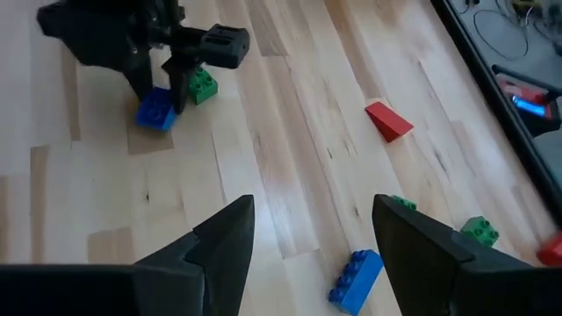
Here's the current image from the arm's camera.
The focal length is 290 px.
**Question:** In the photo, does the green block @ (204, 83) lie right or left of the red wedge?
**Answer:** left

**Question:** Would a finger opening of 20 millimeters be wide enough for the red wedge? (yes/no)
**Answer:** no

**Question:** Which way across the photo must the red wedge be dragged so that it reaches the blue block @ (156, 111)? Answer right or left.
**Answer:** left

